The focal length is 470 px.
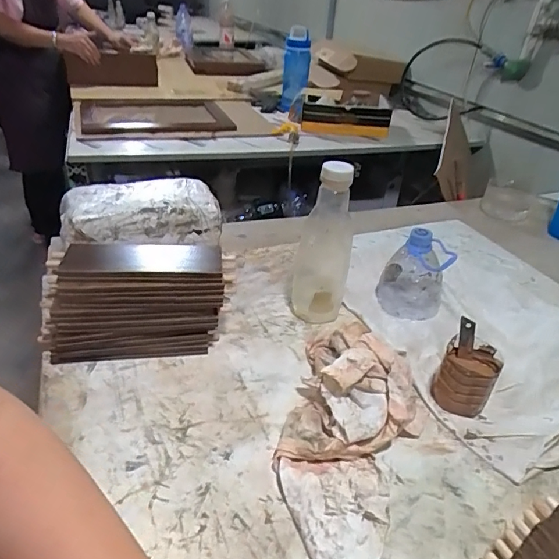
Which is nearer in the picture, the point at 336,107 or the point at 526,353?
the point at 526,353

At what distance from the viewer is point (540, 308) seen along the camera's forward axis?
72.2 centimetres

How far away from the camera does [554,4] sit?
92.0 centimetres

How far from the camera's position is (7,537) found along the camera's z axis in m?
0.275

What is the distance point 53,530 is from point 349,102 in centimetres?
189.1

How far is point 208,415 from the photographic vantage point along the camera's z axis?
52.8cm

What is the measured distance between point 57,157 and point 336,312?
2168 millimetres

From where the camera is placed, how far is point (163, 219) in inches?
30.86

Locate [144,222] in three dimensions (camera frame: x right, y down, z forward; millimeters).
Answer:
(-224, -95, 776)

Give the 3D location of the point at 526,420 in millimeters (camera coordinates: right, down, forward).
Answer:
(282, 161, 530)

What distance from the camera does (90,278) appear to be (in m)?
0.536

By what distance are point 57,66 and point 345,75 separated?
55.55 inches

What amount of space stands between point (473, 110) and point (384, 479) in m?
1.518

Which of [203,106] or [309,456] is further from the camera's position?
[203,106]

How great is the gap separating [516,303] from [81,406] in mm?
640

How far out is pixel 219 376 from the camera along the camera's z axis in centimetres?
58.3

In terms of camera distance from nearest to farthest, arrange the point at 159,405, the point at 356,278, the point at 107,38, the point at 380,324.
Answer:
the point at 159,405, the point at 380,324, the point at 356,278, the point at 107,38

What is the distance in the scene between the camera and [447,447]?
0.513 meters

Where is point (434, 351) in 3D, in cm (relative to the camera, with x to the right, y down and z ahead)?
(20.5, 9.5, 61.3)

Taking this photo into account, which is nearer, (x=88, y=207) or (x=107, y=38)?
(x=88, y=207)

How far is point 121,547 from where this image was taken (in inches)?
11.55

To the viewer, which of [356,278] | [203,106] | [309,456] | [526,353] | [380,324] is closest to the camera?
[309,456]

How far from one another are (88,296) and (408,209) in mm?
794
